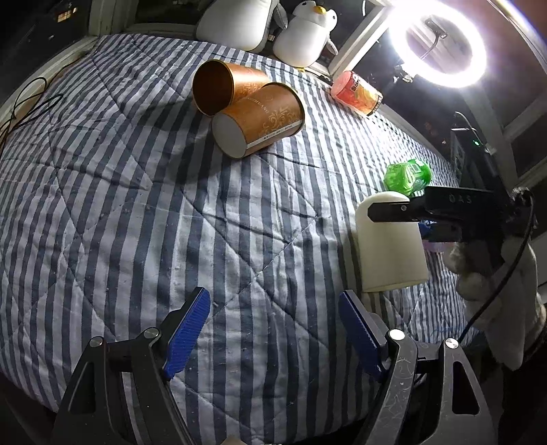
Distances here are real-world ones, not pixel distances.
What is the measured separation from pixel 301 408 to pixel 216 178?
9.06 inches

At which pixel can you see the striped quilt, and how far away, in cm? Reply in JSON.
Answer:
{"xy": [170, 222], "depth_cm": 15.9}

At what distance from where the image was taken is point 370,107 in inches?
14.83

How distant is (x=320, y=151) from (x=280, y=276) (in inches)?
7.73

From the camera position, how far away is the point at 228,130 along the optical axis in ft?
0.59

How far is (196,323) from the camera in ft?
0.31

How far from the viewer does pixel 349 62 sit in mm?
431

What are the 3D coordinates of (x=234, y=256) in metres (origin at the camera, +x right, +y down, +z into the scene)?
(-0.033, 0.019, 0.171)

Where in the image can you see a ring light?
[439, 45]

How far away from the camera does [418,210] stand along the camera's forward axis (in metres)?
0.14

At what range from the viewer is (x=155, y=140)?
180 mm

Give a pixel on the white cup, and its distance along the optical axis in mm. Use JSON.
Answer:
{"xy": [389, 250], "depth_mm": 180}

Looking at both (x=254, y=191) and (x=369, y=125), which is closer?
(x=254, y=191)

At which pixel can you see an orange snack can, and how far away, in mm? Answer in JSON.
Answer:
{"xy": [356, 92], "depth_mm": 352}

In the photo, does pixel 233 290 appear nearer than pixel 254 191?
Yes

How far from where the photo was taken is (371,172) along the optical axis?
32.6 cm

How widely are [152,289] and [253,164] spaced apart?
16.1 cm

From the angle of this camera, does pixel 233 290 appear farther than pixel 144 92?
No

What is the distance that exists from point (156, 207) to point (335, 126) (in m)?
0.33

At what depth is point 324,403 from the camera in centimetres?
14.7

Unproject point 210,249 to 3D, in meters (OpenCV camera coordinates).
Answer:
(-0.052, 0.013, 0.165)
